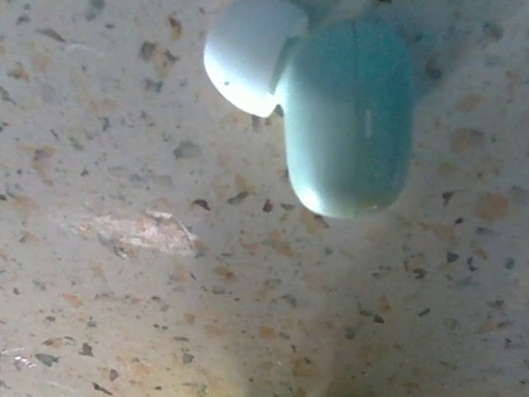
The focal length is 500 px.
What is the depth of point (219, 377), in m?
0.090
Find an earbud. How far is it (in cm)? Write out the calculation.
Position in the image: (340, 80)
Edges: (285, 123), (399, 38)
Size in pixels = sqrt((399 - 285)^2 + (123 - 38)^2) = 142 px
Physical size: about 1.5 cm
Depth = focal length * physical size / size in pixels = 500 * 1.5 / 142 = 5.3 cm
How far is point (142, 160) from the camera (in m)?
0.070
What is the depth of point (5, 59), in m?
0.065
